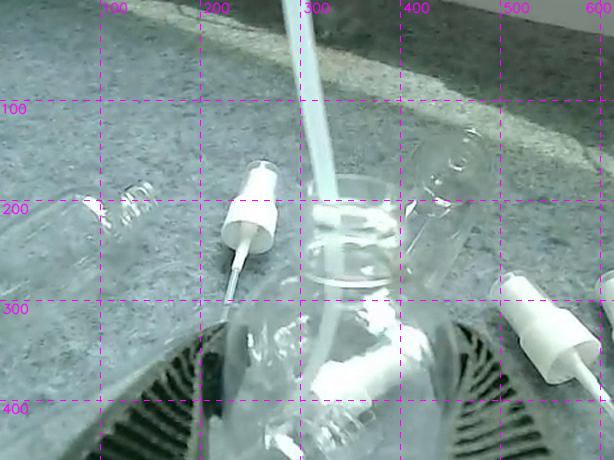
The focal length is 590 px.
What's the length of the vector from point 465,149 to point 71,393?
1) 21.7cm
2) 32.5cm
1
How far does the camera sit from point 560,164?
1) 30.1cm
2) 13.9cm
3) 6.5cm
1
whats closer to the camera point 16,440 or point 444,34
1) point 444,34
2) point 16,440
2
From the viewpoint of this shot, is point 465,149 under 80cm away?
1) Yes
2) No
1
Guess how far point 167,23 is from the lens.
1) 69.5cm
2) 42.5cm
2
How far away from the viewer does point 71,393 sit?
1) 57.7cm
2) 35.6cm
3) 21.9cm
3
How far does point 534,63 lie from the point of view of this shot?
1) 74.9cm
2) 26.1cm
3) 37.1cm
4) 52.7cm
3
